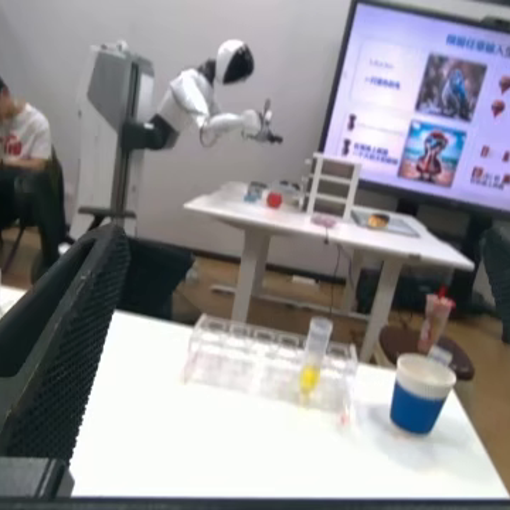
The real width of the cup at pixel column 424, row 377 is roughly 6.4 centimetres.
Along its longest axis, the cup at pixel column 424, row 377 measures 10.2 centimetres.
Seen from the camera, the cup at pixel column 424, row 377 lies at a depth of 60.6 centimetres.
